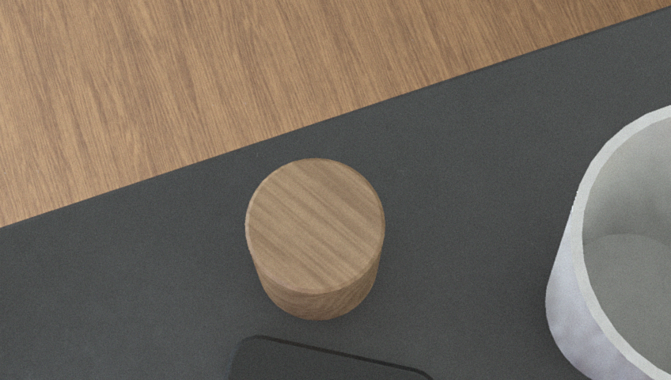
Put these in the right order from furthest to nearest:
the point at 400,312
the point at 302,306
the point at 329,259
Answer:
the point at 400,312 > the point at 302,306 > the point at 329,259

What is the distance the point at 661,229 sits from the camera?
333 mm

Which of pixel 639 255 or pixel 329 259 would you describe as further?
pixel 639 255

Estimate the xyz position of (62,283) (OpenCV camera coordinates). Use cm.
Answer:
(-9.5, 3.2, 34.0)

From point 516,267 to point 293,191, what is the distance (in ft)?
0.301

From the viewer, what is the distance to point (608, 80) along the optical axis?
14.28 inches

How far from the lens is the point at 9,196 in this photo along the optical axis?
4.088ft

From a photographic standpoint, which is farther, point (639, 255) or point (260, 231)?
point (639, 255)

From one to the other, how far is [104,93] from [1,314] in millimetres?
982

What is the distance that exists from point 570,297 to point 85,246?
6.68 inches

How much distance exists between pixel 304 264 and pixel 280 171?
3.0 cm

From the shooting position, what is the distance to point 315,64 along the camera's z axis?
129.9 centimetres

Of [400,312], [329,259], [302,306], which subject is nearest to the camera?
[329,259]

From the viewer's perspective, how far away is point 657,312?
0.334 m

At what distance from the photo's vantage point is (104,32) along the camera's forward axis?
131.2 centimetres

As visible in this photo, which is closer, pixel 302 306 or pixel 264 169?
pixel 302 306

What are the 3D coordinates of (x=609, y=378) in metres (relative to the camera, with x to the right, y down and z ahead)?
(0.083, 0.057, 0.299)

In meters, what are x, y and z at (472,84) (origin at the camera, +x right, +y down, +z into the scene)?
(0.051, -0.039, 0.362)

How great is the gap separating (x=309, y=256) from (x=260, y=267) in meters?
0.015

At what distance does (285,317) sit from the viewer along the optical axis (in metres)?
0.337

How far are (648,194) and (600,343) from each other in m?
0.072

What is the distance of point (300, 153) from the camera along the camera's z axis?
0.354 m

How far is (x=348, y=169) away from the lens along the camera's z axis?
299 mm
